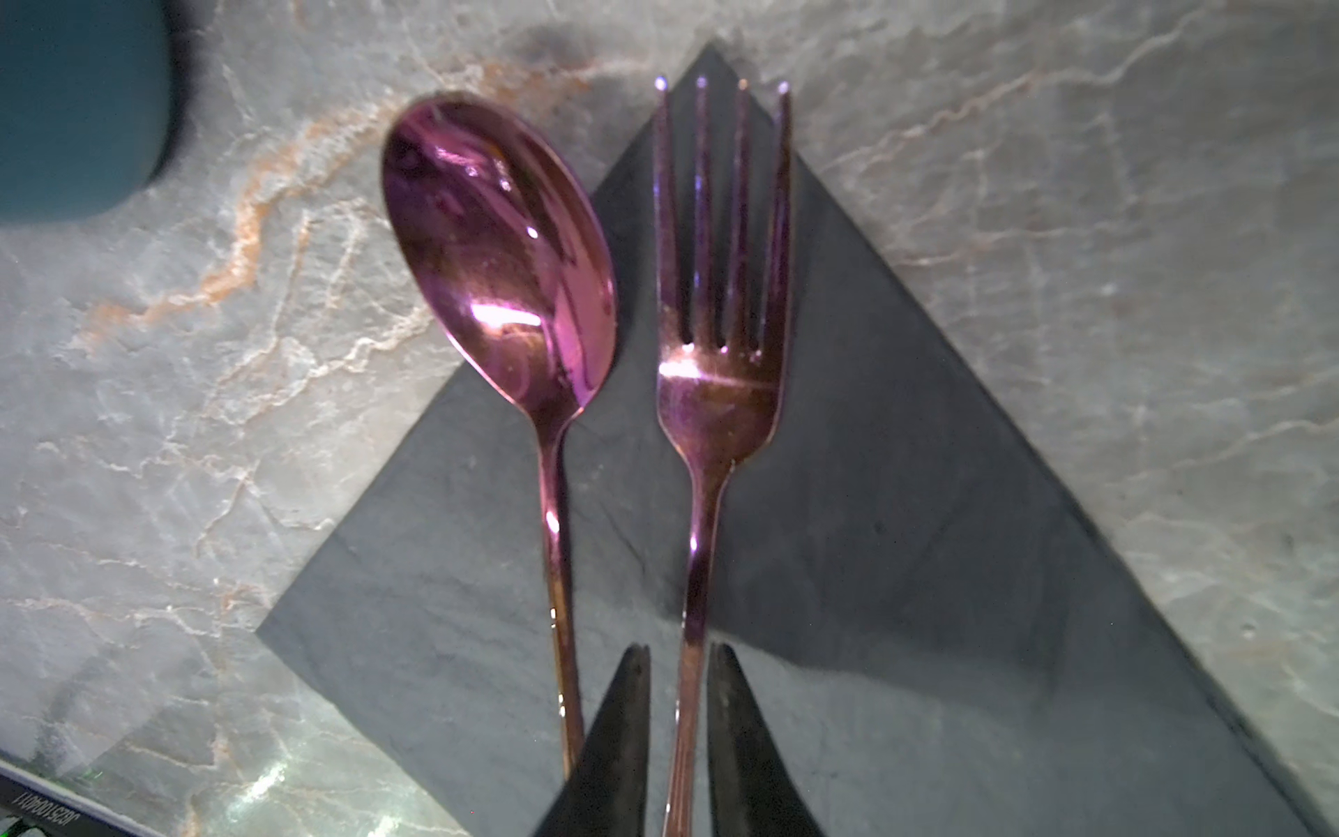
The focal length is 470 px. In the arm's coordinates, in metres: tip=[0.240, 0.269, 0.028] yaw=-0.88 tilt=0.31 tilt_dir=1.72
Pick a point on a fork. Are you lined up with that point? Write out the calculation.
Fork: at (722, 361)
Where the gripper would land: (686, 626)
Gap right in the image ≈ 0.007 m
Gap up in the image ≈ 0.058 m
Image right, in the arm's axes = (cos(yaw), sin(yaw)) = (cos(-0.88), sin(-0.88)) = (0.637, -0.771)
Image up, in the arm's axes = (-sin(yaw), cos(yaw)) = (0.771, 0.637)
Move = gap right · image right + gap up · image up = 0.007 · (0.637, -0.771) + 0.058 · (0.771, 0.637) = (0.049, 0.032) m
New position = tip + move = (0.240, 0.269) + (0.049, 0.032) = (0.289, 0.301) m
Length of the move = √(0.049² + 0.032²) = 0.059 m
Lined up (within 0.02 m)? 0.059 ≥ 0.02, so no
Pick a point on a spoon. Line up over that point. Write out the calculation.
Spoon: at (490, 213)
Where the gripper would land: (686, 626)
Gap right in the image ≈ -0.027 m
Gap up in the image ≈ 0.081 m
Image right, in the arm's axes = (cos(yaw), sin(yaw)) = (cos(-0.88), sin(-0.88)) = (0.637, -0.771)
Image up, in the arm's axes = (-sin(yaw), cos(yaw)) = (0.771, 0.637)
Move = gap right · image right + gap up · image up = -0.027 · (0.637, -0.771) + 0.081 · (0.771, 0.637) = (0.045, 0.072) m
New position = tip + move = (0.240, 0.269) + (0.045, 0.072) = (0.285, 0.341) m
Length of the move = √(0.045² + 0.072²) = 0.085 m
Lined up to begin with (within 0.02 m)? 0.085 ≥ 0.02, so no
